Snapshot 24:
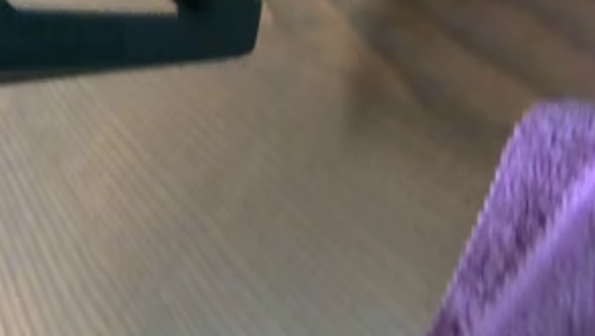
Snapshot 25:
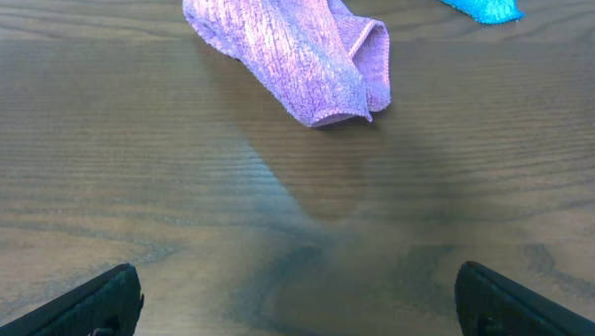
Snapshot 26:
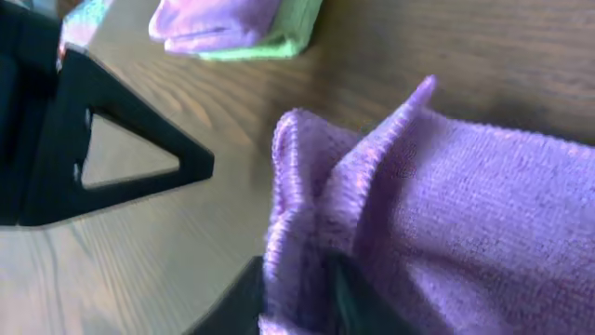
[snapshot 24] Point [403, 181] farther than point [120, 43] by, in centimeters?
around 7 centimeters

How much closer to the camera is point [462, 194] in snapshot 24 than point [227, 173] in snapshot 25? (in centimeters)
3 centimeters

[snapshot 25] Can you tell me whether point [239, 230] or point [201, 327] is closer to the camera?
point [201, 327]

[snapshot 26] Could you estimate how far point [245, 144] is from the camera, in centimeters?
around 23 centimeters

